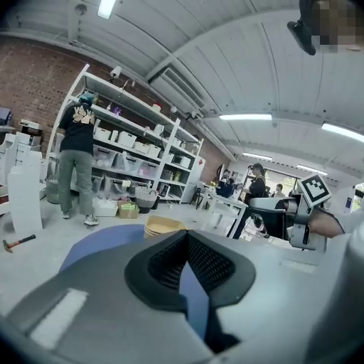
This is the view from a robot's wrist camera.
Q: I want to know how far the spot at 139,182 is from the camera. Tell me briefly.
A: 1.98 meters or so.
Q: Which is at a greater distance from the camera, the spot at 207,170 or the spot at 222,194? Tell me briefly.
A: The farther one is the spot at 207,170.
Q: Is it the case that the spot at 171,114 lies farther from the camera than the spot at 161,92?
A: Yes
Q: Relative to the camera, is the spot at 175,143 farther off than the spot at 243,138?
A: No
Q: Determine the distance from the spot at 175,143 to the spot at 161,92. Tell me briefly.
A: That's roughly 1.32 meters.
